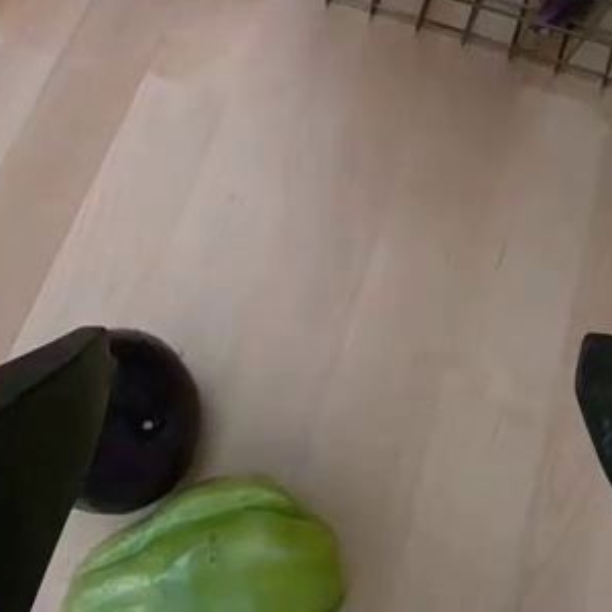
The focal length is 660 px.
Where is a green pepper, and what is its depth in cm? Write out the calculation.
Position in the image: (204, 547)
Opposite edges: (102, 544), (336, 544)
Size in pixels = 336 - 102 = 234 px
True size ≈ 8.2 cm
Depth = focal length * true size / size in pixels = 660 * 8.2 / 234 = 23.1 cm
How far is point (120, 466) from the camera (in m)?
0.23
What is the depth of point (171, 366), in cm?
25.4
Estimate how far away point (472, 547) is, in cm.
26.5
